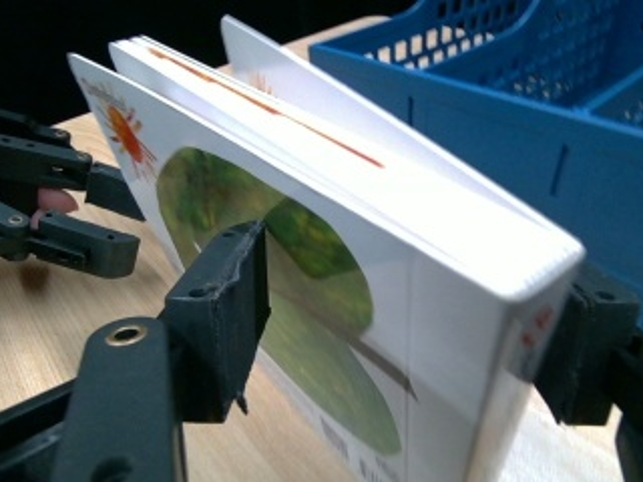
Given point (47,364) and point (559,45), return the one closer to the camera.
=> Point (47,364)
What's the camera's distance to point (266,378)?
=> Around 19.5 centimeters
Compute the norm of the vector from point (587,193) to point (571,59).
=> Around 20.2 centimeters
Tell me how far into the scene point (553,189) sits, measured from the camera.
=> Around 18.5 centimeters
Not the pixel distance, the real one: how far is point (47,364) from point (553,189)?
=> Around 25.1 centimeters
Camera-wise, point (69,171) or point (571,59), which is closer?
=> Point (69,171)
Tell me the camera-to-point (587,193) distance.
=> Around 17.4 centimeters
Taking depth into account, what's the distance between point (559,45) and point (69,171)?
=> Around 32.3 centimeters
